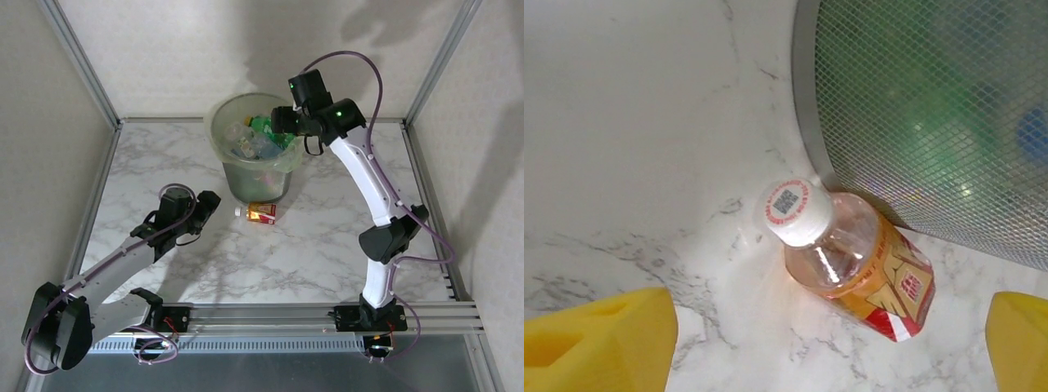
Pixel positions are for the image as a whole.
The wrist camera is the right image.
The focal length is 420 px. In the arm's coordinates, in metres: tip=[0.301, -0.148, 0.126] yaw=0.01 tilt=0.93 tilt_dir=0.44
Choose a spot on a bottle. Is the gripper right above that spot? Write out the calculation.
Bottle: at (856, 272)
Going straight down, the gripper lands at: (610, 219)
Gap right in the image ~ 0.093 m
Gap up in the image ~ -0.037 m
Image right, in the arm's axes = (cos(yaw), sin(yaw)) = (cos(0.01), sin(0.01)) = (1.000, 0.010)
Image up, in the arm's axes = (-sin(yaw), cos(yaw)) = (-0.010, 1.000)
Move = gap right * image right + gap up * image up = 0.093 * (1.000, 0.010) + (-0.037) * (-0.010, 1.000) = (0.093, -0.036) m
Goal = tip + move = (0.301, -0.148) + (0.093, -0.036) = (0.394, -0.184) m
Length of the move = sqrt(0.093**2 + (-0.036)**2) = 0.100 m
Lined up (within 0.02 m)? 0.100 >= 0.02, so no
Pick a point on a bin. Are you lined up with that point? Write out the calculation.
Bin: at (1001, 84)
Going straight down, the gripper lands at: (610, 219)
Gap right in the image ~ 0.095 m
Gap up in the image ~ 0.053 m
Image right, in the arm's axes = (cos(yaw), sin(yaw)) = (cos(0.01), sin(0.01)) = (1.000, 0.010)
Image up, in the arm's axes = (-sin(yaw), cos(yaw)) = (-0.010, 1.000)
Move = gap right * image right + gap up * image up = 0.095 * (1.000, 0.010) + 0.053 * (-0.010, 1.000) = (0.094, 0.054) m
Goal = tip + move = (0.301, -0.148) + (0.094, 0.054) = (0.395, -0.094) m
Length of the move = sqrt(0.094**2 + 0.054**2) = 0.108 m
Lined up (within 0.02 m)? 0.108 >= 0.02, so no
